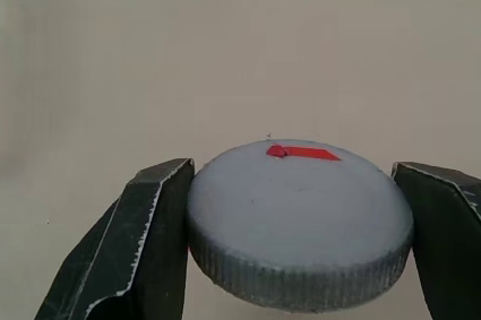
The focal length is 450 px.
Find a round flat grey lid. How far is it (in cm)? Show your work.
Location: (298, 222)
Edges: (188, 207), (411, 245)
Span in the image = √((411 - 188)² + (245 - 207)²) = 226 px
Physical span ≈ 4.2 cm
Distance = focal length × physical span / span in the image = 450 × 4.2 / 226 = 8.4 cm
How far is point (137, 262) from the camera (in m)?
0.062
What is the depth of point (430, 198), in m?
0.083
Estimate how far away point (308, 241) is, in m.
0.077
